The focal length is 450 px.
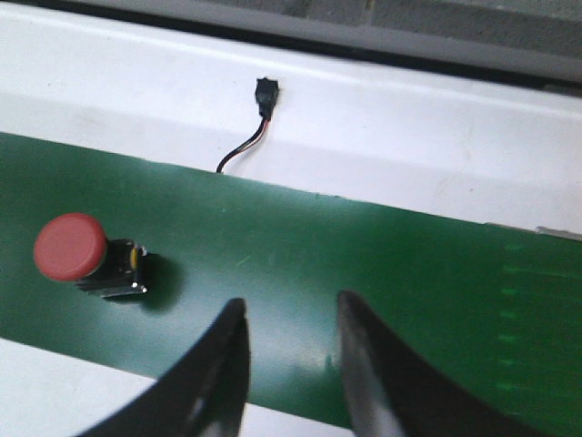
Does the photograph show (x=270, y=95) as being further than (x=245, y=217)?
Yes

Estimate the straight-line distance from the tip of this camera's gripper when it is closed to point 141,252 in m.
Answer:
0.18

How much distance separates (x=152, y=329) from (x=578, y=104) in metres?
0.41

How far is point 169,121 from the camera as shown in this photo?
425mm

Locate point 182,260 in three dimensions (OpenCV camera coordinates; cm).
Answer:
(-7.3, 3.6, 30.8)

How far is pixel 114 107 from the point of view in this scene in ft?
1.43

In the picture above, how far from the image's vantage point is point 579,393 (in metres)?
0.27

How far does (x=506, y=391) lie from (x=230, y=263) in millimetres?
187

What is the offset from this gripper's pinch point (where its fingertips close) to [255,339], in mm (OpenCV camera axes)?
(-24, 52, 171)

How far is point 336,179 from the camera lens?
39.2cm

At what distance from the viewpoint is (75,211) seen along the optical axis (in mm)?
325

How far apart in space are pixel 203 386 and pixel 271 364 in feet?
0.72

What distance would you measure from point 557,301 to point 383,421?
0.869 feet

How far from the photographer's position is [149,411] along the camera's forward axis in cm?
6.6

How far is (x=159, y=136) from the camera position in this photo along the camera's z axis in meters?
0.42

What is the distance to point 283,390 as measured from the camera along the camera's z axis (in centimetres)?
27.5

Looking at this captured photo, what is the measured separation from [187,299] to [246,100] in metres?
0.21

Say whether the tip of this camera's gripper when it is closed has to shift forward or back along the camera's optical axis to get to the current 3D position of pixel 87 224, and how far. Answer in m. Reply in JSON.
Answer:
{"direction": "forward", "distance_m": 0.114}

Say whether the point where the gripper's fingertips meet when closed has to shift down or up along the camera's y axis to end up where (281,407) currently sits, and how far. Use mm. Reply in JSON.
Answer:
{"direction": "down", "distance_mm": 88}

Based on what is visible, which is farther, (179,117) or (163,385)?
(179,117)

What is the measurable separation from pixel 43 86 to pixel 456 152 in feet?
1.32

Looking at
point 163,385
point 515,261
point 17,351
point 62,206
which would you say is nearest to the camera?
point 163,385

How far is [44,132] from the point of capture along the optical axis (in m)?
0.43

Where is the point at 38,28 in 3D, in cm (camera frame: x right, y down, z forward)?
(-26.5, -19.0, 47.9)

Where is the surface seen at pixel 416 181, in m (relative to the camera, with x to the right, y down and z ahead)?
(0.111, -0.023, 0.387)

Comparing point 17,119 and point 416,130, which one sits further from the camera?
point 17,119

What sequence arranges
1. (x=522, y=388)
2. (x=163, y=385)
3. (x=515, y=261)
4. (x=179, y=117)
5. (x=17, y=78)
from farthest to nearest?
(x=17, y=78) → (x=179, y=117) → (x=515, y=261) → (x=522, y=388) → (x=163, y=385)
